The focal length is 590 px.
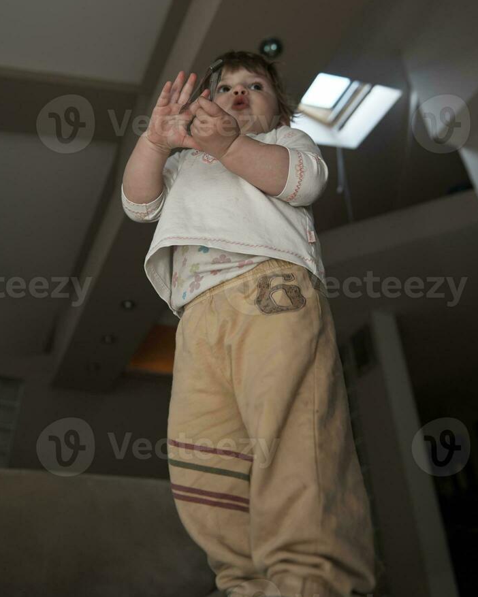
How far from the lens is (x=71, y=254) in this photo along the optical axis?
11.0ft

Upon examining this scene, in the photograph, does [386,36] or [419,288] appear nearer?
[386,36]

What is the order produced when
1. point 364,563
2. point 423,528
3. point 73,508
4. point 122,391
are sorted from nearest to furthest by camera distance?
1. point 364,563
2. point 73,508
3. point 423,528
4. point 122,391

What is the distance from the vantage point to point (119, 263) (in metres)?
2.94

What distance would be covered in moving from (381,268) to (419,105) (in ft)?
3.48

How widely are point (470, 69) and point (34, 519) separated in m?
1.90

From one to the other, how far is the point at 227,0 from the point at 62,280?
2.26 metres

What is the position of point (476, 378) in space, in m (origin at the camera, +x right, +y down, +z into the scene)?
(2.07, 0.69, 5.12)

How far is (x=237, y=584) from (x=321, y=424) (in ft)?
0.73

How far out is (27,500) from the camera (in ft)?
3.78

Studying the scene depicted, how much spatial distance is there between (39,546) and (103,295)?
2.22 meters

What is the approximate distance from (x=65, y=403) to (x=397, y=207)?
9.50ft

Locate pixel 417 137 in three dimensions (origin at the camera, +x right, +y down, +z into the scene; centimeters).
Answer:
(100, -90, 327)

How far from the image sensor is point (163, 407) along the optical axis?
16.0ft

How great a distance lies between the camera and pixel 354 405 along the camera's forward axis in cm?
395

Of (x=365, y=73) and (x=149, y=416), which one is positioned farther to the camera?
(x=149, y=416)

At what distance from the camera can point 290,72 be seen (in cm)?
201

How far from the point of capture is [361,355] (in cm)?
396

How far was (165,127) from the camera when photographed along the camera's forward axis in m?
0.88

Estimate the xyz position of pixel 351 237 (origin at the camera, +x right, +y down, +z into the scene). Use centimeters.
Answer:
(65, -35, 338)

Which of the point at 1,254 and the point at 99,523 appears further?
the point at 1,254

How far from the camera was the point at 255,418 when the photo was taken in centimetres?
75

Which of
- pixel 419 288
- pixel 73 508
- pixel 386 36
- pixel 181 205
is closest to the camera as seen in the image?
pixel 181 205
